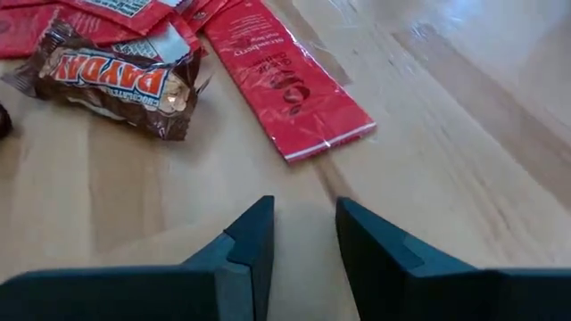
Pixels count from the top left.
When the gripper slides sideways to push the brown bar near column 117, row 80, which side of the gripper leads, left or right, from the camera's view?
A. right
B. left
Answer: B
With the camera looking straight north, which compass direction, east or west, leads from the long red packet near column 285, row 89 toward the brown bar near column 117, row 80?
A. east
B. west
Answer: B
